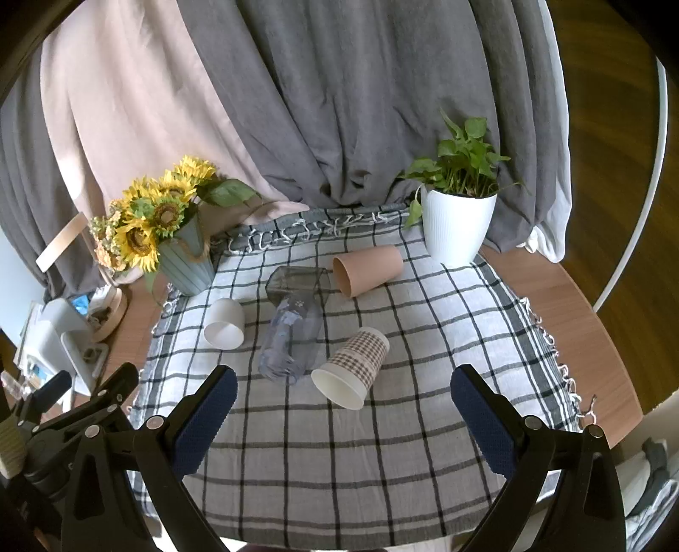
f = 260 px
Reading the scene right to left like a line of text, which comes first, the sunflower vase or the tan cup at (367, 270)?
the tan cup
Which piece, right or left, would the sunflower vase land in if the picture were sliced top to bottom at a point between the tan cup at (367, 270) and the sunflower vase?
left
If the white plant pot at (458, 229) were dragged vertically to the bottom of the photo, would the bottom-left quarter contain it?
no
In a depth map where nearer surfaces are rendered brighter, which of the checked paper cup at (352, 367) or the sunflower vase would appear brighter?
the checked paper cup
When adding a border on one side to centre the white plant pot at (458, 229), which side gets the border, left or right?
right
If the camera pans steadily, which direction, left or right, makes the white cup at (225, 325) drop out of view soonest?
right
